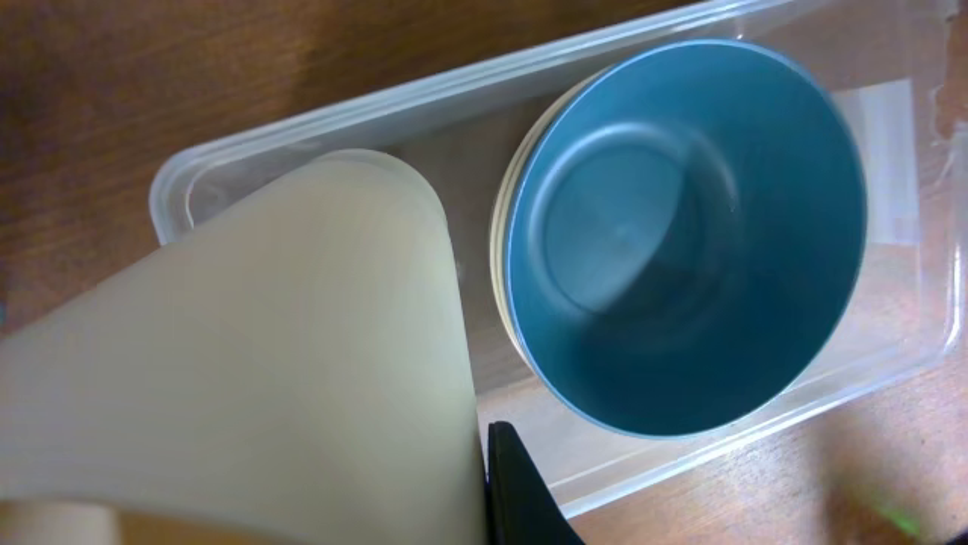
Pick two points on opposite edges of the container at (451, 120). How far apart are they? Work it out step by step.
Real span ≈ 18.6 cm
Edge pixels: (534, 49), (659, 478)
Apparent span = √((659 − 534)² + (478 − 49)²) = 447 px
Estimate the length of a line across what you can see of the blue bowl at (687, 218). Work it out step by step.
Real span ≈ 16.5 cm
Edge pixels: (685, 43), (685, 433)
Apparent span = 433 − 43 = 390 px
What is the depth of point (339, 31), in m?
0.247
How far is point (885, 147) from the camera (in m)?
0.233
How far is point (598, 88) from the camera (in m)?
0.196
